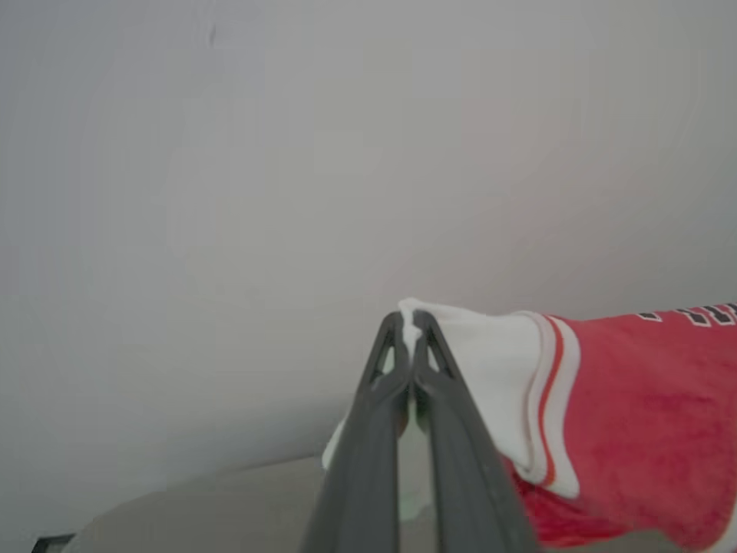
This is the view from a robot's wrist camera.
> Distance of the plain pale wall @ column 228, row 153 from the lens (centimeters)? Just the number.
34.2
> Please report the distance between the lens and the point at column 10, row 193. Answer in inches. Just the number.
13.5
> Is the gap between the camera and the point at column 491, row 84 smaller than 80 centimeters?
yes
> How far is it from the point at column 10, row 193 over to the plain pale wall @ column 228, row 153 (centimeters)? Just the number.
19.0
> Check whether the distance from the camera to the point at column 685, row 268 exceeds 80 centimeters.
no
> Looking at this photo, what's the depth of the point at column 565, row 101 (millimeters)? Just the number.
348
